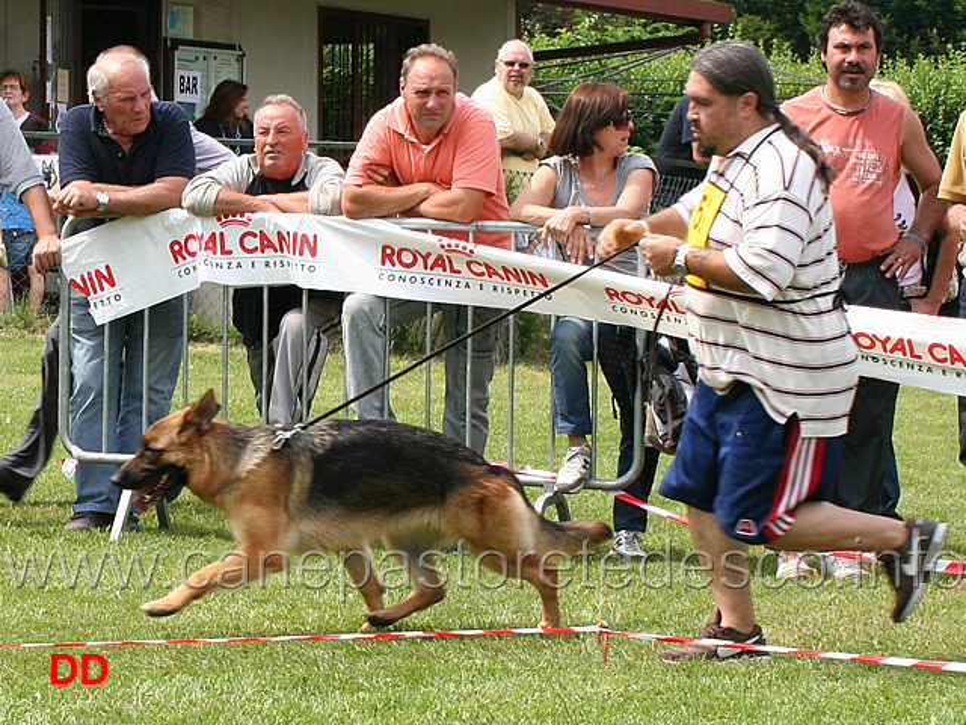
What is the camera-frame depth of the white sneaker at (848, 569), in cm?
1138.3
